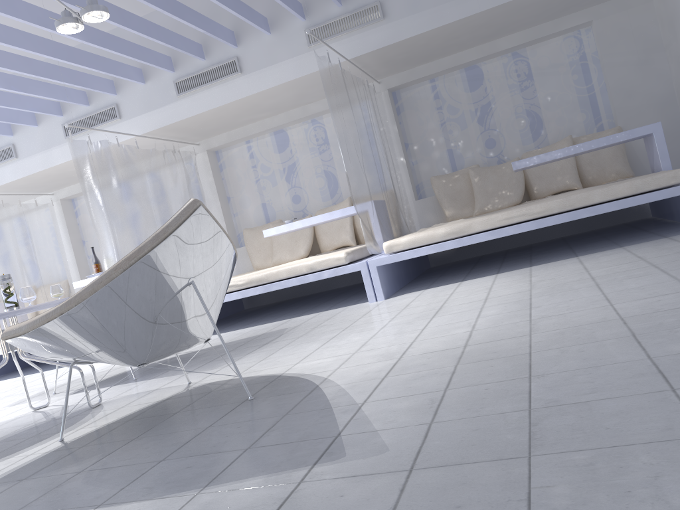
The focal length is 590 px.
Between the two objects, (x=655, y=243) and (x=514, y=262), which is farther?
(x=514, y=262)

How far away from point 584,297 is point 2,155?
20.5 ft

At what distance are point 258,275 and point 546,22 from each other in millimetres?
3617

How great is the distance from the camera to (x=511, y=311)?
99.8 inches

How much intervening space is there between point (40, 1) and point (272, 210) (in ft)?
9.87

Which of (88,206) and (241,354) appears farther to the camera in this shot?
(88,206)

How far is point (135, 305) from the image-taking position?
6.75ft

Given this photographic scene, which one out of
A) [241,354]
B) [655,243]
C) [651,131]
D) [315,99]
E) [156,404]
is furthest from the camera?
[315,99]

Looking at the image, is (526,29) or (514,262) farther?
(526,29)

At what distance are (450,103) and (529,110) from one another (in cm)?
79

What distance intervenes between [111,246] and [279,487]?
13.8ft

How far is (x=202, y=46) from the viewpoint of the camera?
5.55 metres

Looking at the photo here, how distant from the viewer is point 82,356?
2149mm

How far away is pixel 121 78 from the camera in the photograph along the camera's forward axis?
5484mm

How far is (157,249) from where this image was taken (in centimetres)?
203

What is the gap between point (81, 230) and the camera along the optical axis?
25.1 feet

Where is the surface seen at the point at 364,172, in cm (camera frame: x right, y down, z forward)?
(20, -66, 470)

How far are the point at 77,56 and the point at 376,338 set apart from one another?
12.6 feet

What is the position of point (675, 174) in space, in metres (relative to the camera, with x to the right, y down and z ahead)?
(2.02, -0.49, 3.54)

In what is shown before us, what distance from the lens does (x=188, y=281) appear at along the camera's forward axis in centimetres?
219

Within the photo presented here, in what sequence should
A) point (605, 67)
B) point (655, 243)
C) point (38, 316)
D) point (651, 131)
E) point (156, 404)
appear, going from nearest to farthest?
1. point (38, 316)
2. point (156, 404)
3. point (655, 243)
4. point (651, 131)
5. point (605, 67)

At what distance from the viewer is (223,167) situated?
6939 mm

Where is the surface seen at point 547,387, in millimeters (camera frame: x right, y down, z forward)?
(508, 325, 1443)
